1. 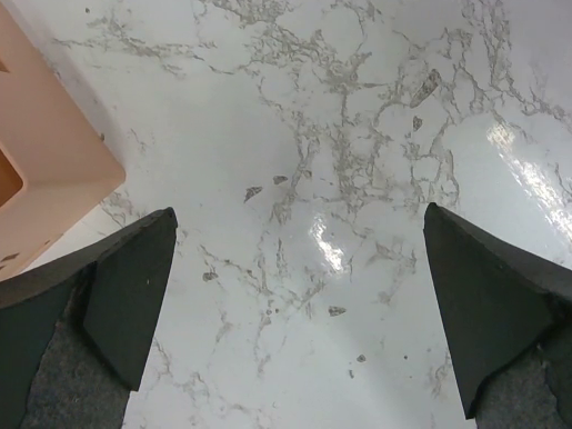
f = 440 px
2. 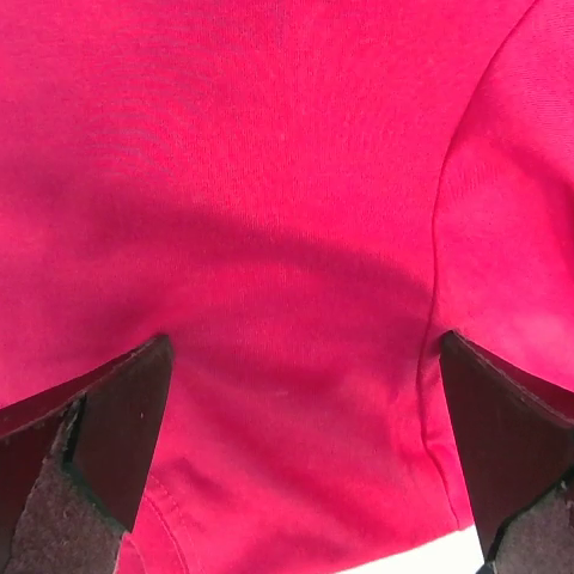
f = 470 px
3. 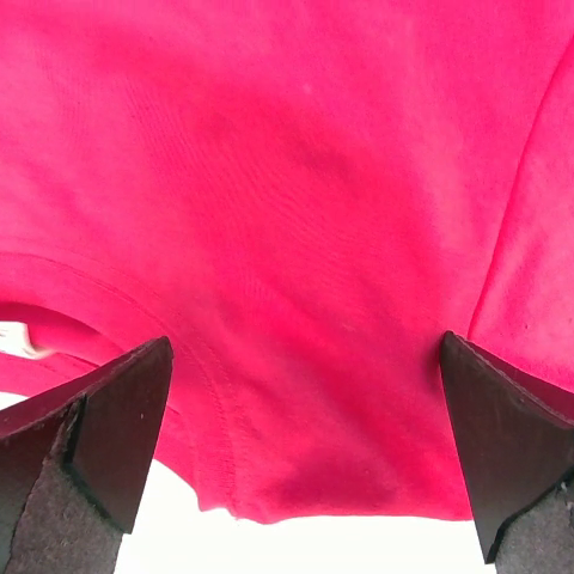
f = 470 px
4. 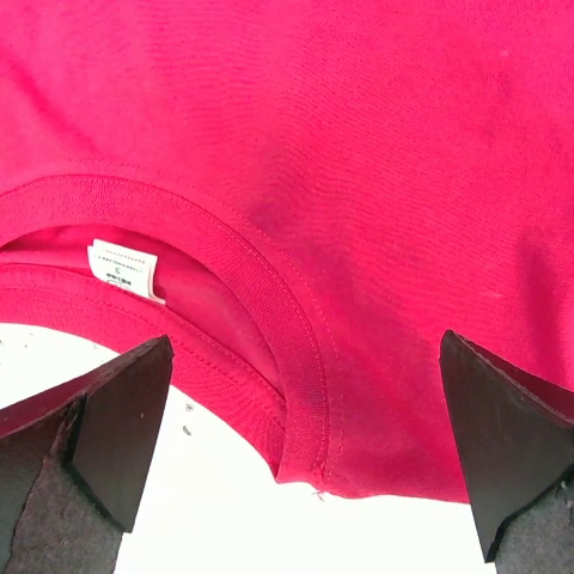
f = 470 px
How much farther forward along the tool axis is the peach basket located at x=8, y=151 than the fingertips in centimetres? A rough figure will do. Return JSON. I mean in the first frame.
{"result_cm": 6}
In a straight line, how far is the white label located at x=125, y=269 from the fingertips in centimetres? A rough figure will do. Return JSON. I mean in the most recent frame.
{"result_cm": 9}
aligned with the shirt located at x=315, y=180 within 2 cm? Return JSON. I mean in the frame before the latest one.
{"result": false}
